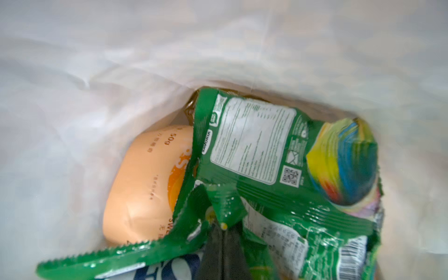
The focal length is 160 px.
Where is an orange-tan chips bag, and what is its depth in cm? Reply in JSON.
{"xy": [145, 189], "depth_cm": 14.5}
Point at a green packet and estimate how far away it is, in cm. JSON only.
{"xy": [225, 203], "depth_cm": 8.5}
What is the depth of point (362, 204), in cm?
10.2
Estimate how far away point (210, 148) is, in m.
0.141
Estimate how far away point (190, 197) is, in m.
0.097
